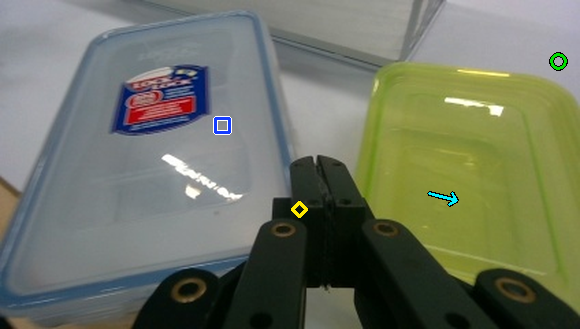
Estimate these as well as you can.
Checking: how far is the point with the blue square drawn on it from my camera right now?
148 mm
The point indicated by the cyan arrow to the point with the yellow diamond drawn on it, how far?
157 mm
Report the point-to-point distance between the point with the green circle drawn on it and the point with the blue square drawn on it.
310 mm
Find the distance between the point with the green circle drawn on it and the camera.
267 mm
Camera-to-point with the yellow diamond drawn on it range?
78 mm
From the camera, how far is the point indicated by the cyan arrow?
193 mm
